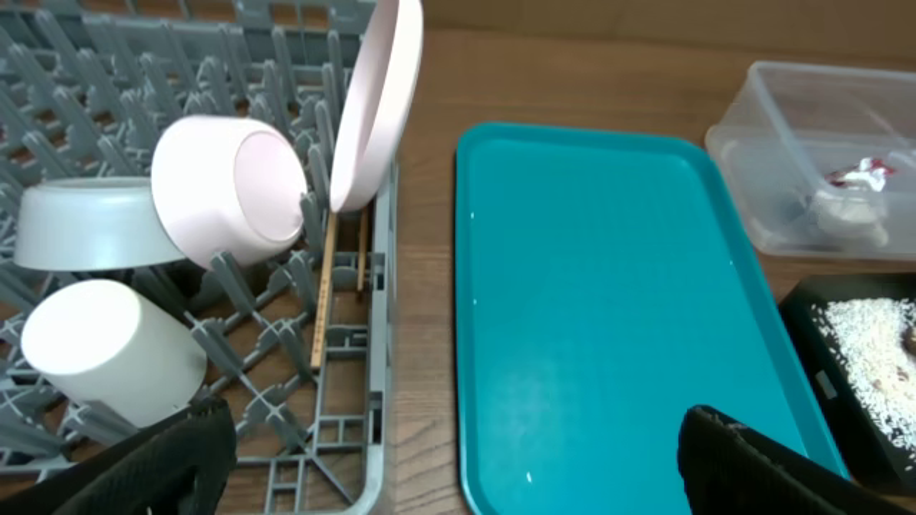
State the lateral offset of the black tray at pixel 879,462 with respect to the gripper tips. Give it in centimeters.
It comes to 32.3 cm right.
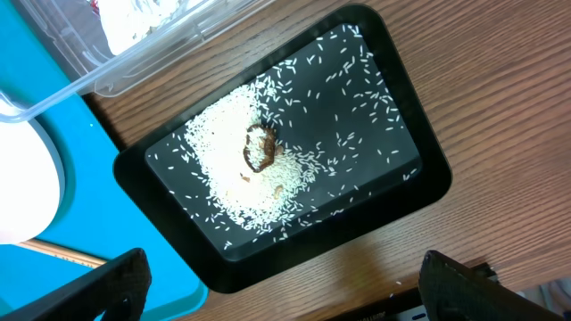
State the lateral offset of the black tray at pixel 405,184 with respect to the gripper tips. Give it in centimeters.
It comes to 12.5 cm right.
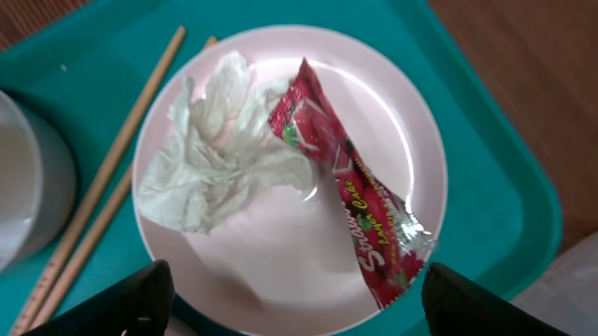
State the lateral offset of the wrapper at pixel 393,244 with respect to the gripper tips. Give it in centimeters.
It comes to 4.6 cm right.
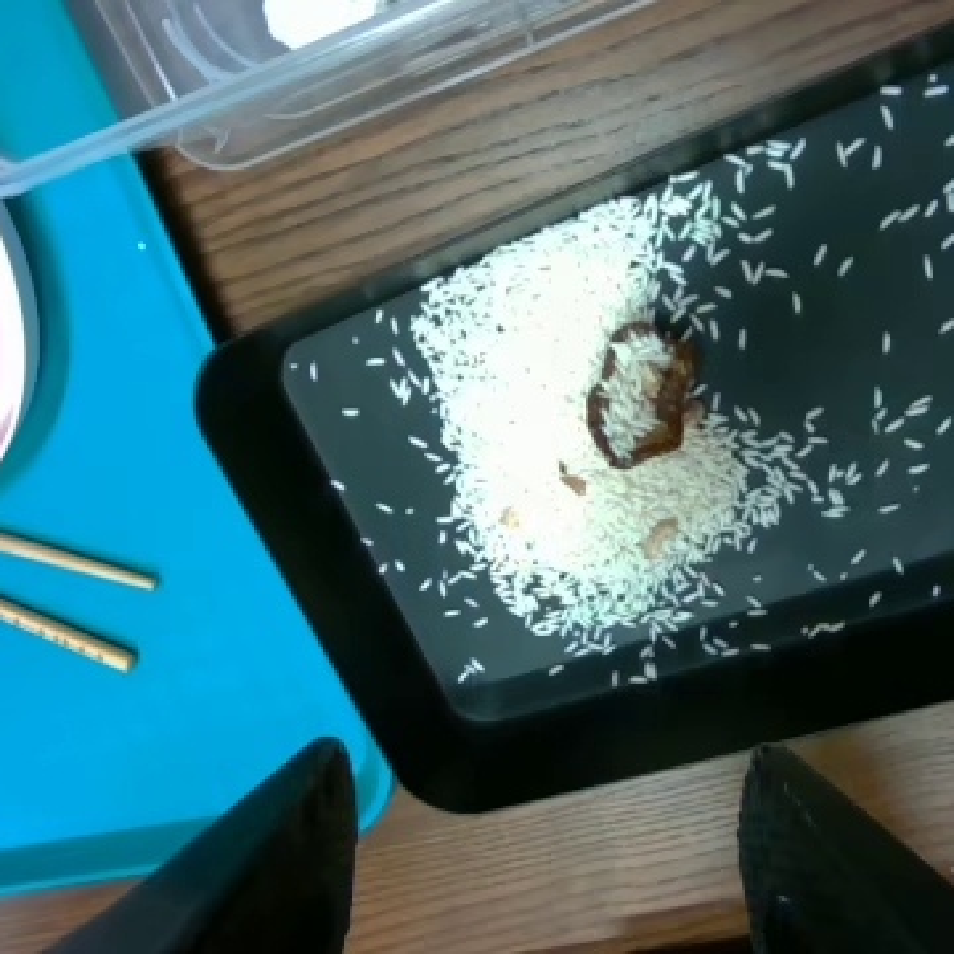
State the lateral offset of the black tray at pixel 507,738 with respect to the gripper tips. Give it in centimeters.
It comes to 1.5 cm left.
